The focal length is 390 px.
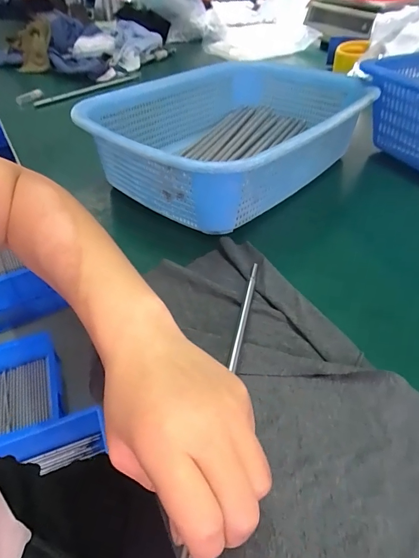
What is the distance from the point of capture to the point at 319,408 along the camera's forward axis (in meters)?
0.246

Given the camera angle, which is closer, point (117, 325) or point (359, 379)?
point (117, 325)

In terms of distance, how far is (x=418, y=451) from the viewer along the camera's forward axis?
0.743 ft

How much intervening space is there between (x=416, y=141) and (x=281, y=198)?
7.89 inches

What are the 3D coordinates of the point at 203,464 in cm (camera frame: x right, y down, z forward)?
(-0.3, 8.0, 16.6)

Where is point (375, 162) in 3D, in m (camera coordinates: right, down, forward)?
(0.230, -0.162, 0.536)

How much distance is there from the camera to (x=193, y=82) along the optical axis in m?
0.532

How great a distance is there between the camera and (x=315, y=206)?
627 mm

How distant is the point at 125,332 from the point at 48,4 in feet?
4.131

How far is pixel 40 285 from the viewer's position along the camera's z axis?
1148mm

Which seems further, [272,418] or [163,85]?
[163,85]

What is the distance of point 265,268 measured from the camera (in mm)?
344

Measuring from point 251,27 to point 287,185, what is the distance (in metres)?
0.711

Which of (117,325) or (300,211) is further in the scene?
(300,211)

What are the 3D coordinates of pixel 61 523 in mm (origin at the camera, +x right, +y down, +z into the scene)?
(-143, 236, 372)

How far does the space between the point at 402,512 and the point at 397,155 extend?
1.493ft

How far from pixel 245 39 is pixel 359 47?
31.4 cm

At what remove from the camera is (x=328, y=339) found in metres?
0.284

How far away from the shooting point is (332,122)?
394 mm

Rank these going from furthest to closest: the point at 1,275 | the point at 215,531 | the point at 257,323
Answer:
the point at 1,275 → the point at 257,323 → the point at 215,531

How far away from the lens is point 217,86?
55.4 centimetres

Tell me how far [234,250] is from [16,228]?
0.598ft

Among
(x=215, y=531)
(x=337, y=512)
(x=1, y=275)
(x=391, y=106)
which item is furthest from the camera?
(x=1, y=275)
